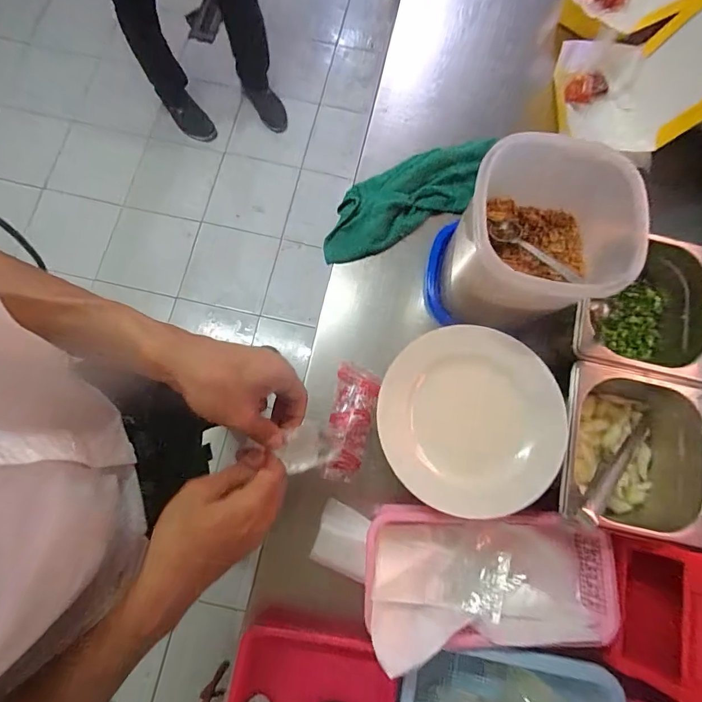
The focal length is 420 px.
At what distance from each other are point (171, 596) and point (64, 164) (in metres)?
1.741

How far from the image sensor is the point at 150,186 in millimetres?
1510

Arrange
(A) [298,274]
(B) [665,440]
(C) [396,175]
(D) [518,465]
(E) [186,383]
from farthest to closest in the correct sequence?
1. (A) [298,274]
2. (C) [396,175]
3. (B) [665,440]
4. (D) [518,465]
5. (E) [186,383]

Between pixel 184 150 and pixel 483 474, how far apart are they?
1.573 metres

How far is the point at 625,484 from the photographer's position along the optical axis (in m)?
0.522

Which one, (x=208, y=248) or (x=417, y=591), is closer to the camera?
(x=417, y=591)

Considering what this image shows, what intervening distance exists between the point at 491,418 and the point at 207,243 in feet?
4.413

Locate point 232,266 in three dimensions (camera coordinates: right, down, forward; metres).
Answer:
(-0.433, -0.307, 1.510)

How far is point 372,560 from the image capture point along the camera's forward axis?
1.444ft

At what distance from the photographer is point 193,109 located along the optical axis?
1529mm

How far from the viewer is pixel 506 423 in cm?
44.9

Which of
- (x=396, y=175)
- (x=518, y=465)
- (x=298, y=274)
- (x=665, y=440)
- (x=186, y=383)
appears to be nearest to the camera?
(x=186, y=383)

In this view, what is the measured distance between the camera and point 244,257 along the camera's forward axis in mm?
1516

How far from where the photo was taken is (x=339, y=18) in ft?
5.839

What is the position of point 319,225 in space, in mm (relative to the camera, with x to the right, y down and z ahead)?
(-118, -468, 1565)

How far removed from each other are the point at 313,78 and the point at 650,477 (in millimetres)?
1955

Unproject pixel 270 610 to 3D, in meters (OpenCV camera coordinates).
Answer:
(-0.102, 0.326, 0.521)

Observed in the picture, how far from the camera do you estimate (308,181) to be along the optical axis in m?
1.607

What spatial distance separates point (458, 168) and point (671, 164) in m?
0.345

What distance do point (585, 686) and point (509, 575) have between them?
0.417 ft

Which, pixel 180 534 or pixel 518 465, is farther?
pixel 518 465

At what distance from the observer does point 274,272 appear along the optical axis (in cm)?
150.4

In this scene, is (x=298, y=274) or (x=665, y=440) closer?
(x=665, y=440)
